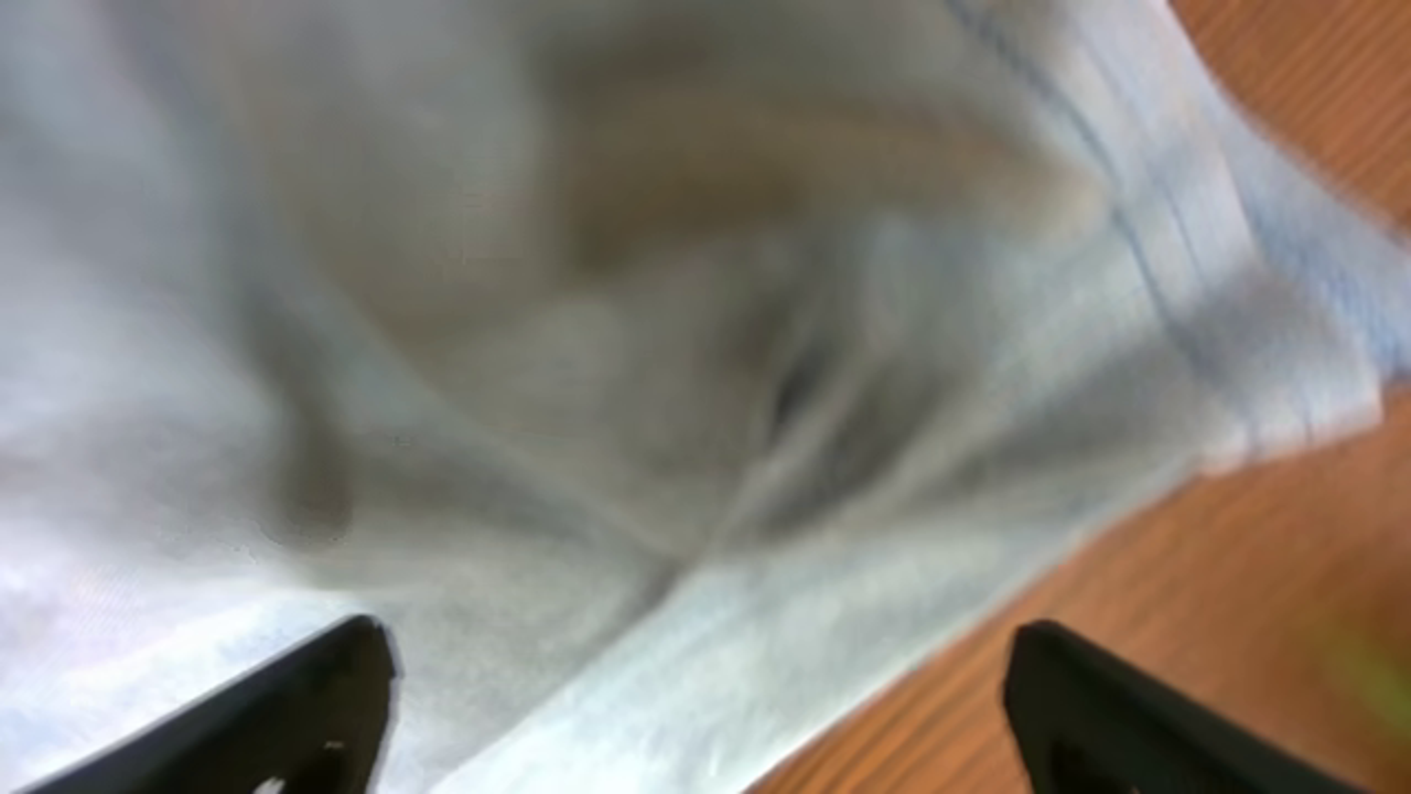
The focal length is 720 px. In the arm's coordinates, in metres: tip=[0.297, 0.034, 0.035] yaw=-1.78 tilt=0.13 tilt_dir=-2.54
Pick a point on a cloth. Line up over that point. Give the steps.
Cloth: pixel (267, 484)
Where the gripper would land: (678, 468)
Error right in the image ~ -0.074 m
Error up in the image ~ 0.001 m
Image right, in the arm's axes = (cos(yaw), sin(yaw)) = (cos(-1.78), sin(-1.78)) = (-0.208, -0.978)
Image up, in the arm's axes = (-sin(yaw), cos(yaw)) = (0.978, -0.208)
Move = error right * image right + error up * image up = -0.074 * (-0.208, -0.978) + 0.001 * (0.978, -0.208) = (0.016, 0.072) m
Goal = tip + move = (0.297, 0.034) + (0.016, 0.072) = (0.313, 0.106) m
Length of the move = sqrt(0.016**2 + 0.072**2) = 0.074 m
Already lined up (within 0.02 m)? 0.074 >= 0.02, so no
